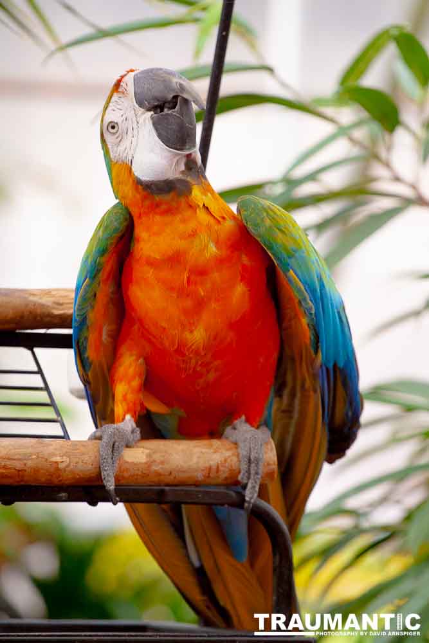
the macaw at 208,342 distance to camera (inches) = 38
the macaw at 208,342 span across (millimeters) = 226
